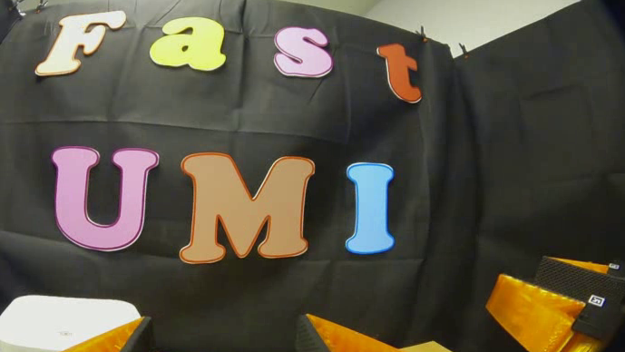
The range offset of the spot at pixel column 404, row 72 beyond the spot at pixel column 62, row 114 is 12.4 inches.
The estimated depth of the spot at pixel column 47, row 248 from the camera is 18.5 inches.
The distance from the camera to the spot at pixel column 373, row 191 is 29.6 inches.
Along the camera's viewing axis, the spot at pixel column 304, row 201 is 27.8 inches out.
